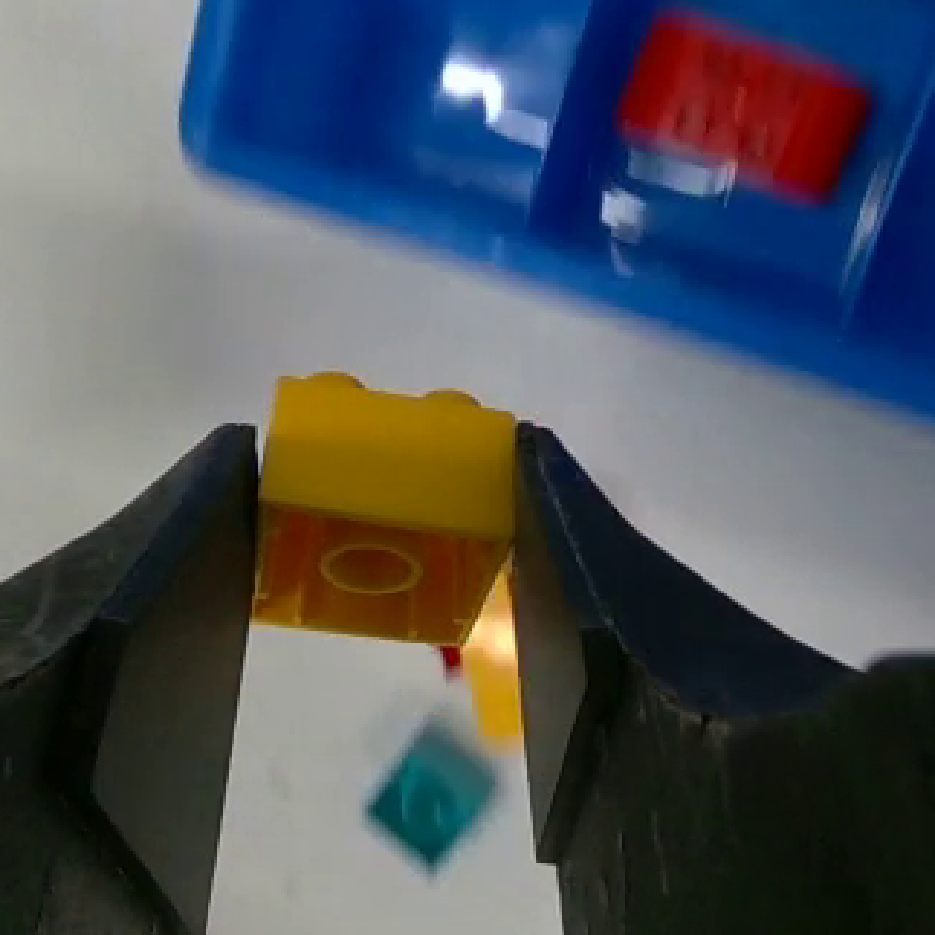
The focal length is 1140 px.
Turn this picture through a half turn: is the red lego at (713, 94) then on the right or left of it? Format: JSON
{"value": "left"}
After swapping the positions of the red lego at (713, 94) and the yellow lego at (386, 490) in an editor, which side of the yellow lego at (386, 490) is the red lego at (713, 94) on, left or right? Format: JSON
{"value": "left"}
Considering only the yellow lego at (386, 490) and the red lego at (713, 94), is the red lego at (713, 94) in the background or the foreground? Format: JSON
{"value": "the background"}
